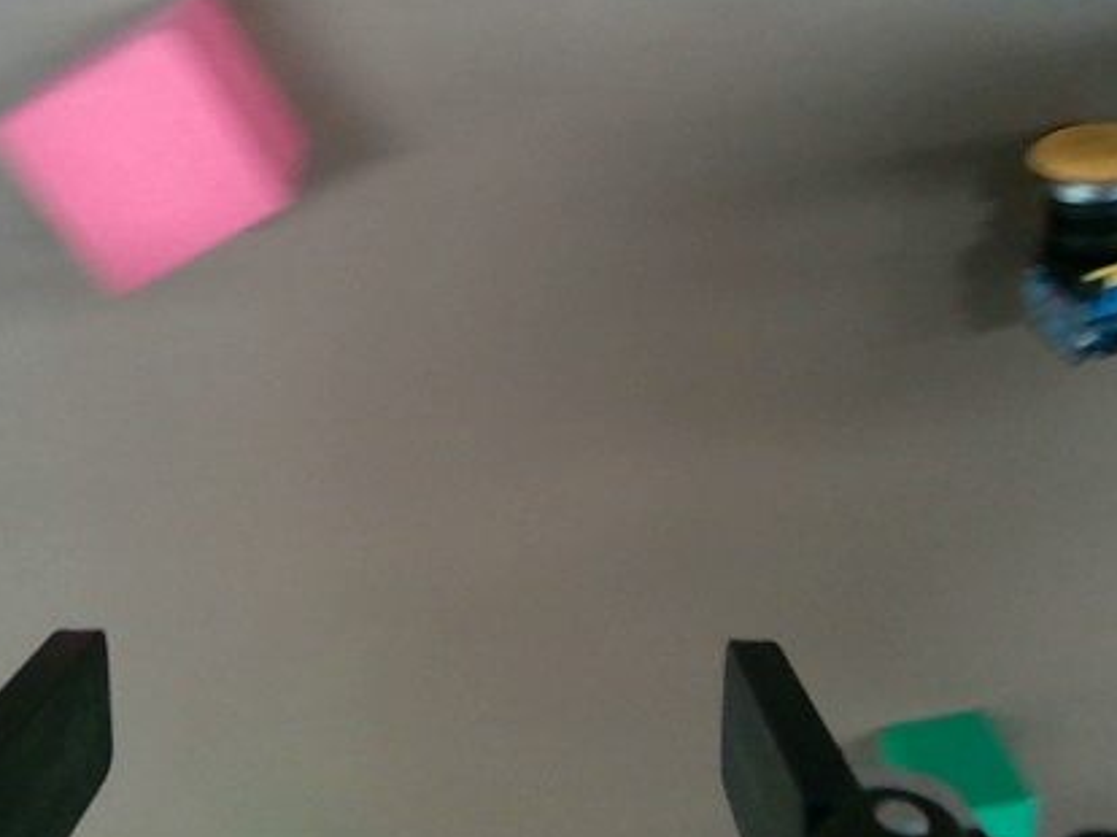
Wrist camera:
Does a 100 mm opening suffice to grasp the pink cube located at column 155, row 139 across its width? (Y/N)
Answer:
Y
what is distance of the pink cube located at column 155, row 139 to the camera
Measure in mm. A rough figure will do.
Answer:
About 287 mm
